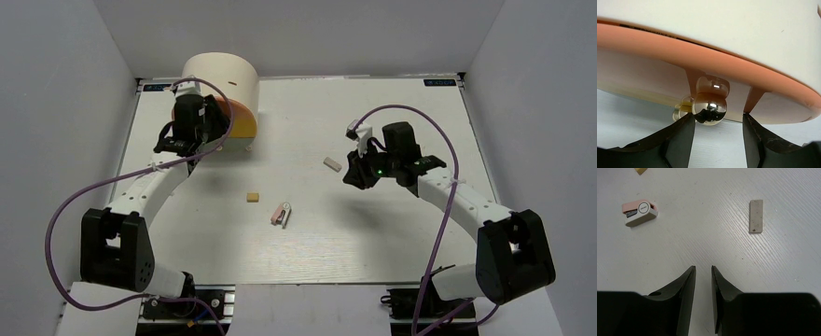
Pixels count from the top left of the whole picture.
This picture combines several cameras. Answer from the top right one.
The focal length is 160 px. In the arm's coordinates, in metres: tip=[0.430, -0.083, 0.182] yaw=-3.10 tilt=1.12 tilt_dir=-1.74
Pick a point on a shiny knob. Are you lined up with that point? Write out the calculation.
Shiny knob: at (710, 107)
Where the gripper would land, going straight down: (686, 123)
Error right in the picture: about -0.021 m, ignoring height (the point only appears right of the landing spot because of the viewpoint)
Error up in the picture: about 0.002 m
Picture right, in the arm's axes = (cos(yaw), sin(yaw)) = (cos(-3.10), sin(-3.10)) = (-0.999, -0.042)
Picture up, in the arm's axes = (-sin(yaw), cos(yaw)) = (0.042, -0.999)
Move = error right * picture right + error up * picture up = -0.021 * (-0.999, -0.042) + 0.002 * (0.042, -0.999) = (0.021, -0.001) m
Goal = tip + move = (0.430, -0.083) + (0.021, -0.001) = (0.451, -0.084) m
Distance to move = sqrt(0.021^2 + (-0.001)^2) = 0.021 m
Lined up (within 0.02 m)? 0.021 >= 0.02, so no
